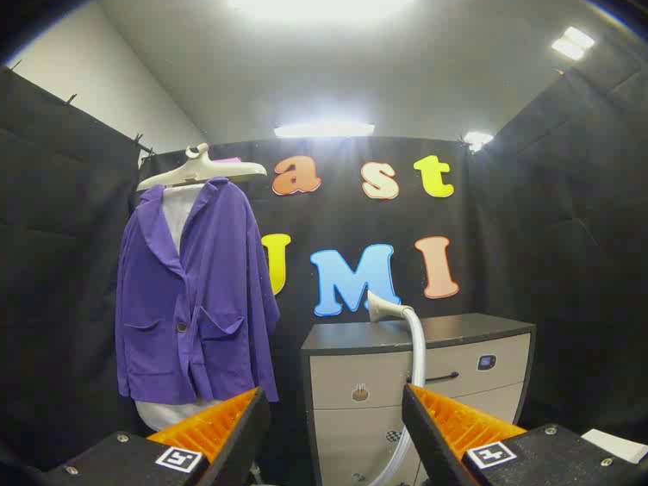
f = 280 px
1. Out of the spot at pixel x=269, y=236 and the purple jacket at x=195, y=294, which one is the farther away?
spot at pixel x=269, y=236
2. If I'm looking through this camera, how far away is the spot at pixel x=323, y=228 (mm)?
1193
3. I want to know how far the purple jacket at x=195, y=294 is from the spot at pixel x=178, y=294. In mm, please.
44
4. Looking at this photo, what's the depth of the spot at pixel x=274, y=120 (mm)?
2997
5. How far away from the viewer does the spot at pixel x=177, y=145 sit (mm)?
2494
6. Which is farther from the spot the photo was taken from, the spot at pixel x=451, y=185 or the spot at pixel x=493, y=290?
spot at pixel x=451, y=185
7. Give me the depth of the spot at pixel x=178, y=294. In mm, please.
529
